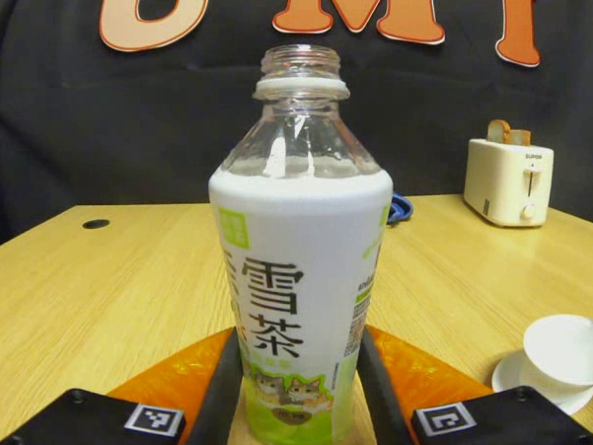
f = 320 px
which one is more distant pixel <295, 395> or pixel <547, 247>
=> pixel <547, 247>
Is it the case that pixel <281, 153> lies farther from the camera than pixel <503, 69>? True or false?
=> false
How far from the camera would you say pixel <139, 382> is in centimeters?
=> approx. 9.0 cm
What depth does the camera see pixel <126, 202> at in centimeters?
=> approx. 63.4 cm
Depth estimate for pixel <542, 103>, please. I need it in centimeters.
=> approx. 52.6 cm
